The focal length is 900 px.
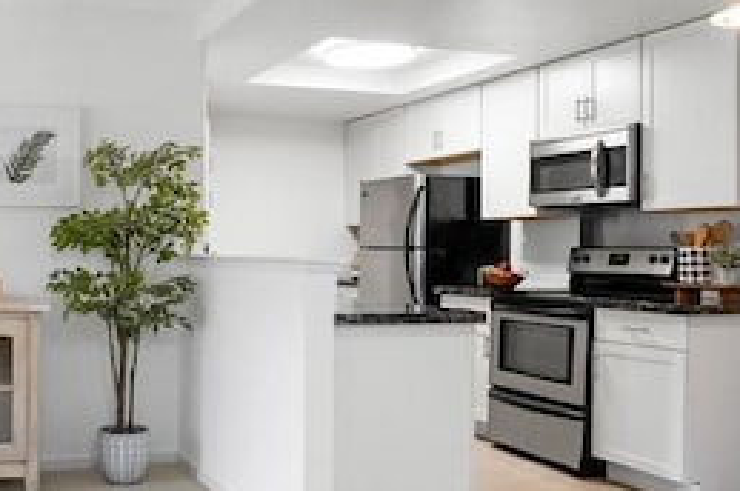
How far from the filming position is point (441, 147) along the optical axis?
5949 mm

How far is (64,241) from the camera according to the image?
371 cm

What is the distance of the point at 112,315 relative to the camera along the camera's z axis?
3829 millimetres

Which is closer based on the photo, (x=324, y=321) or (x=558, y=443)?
(x=324, y=321)

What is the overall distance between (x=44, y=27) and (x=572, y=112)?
2713mm

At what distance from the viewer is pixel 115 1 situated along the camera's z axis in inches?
156

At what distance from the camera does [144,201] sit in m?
4.14

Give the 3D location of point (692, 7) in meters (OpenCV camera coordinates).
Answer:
(1.30, -1.00, 4.16)

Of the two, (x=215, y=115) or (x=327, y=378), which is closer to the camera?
(x=327, y=378)

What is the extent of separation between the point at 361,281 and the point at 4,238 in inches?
115

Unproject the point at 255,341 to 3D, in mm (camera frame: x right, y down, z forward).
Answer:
(-447, 366, 3439)

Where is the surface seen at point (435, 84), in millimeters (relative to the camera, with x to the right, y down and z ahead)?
(369, -1014, 5873)

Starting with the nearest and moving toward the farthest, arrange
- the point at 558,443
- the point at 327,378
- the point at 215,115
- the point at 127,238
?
1. the point at 327,378
2. the point at 127,238
3. the point at 558,443
4. the point at 215,115

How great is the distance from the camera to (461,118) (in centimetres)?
578

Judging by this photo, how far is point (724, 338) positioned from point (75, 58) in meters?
3.07

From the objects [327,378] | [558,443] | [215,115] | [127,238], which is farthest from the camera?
[215,115]

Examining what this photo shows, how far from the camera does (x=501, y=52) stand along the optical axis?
4818mm

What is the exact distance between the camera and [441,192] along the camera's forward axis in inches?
228

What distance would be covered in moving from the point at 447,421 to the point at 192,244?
4.43ft

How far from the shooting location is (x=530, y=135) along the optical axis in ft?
17.2

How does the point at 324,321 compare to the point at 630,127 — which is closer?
the point at 324,321

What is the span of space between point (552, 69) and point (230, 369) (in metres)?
2.52

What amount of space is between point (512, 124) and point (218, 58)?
5.72 ft
